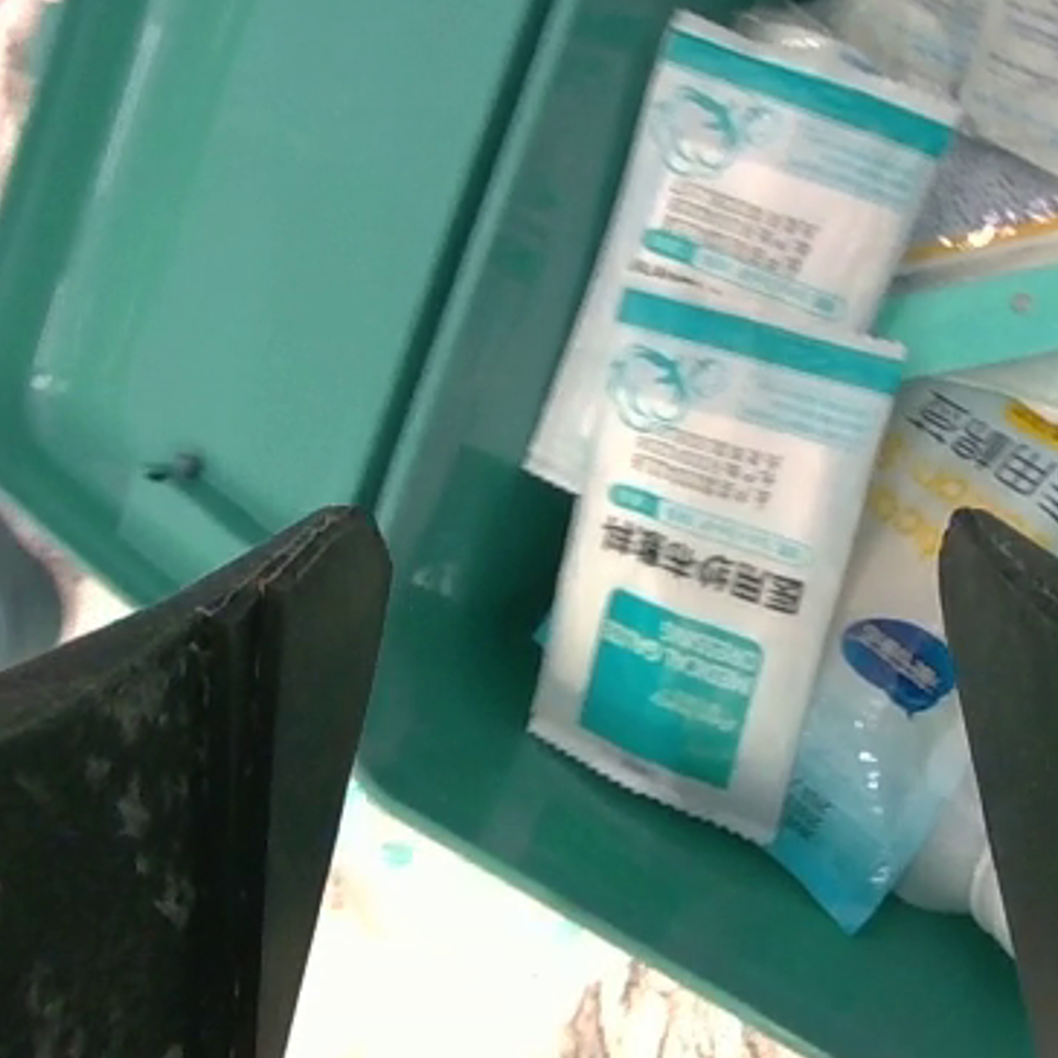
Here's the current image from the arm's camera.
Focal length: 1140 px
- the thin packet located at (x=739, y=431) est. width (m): 0.056
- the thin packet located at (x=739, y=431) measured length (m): 0.098
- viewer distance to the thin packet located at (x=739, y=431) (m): 0.225
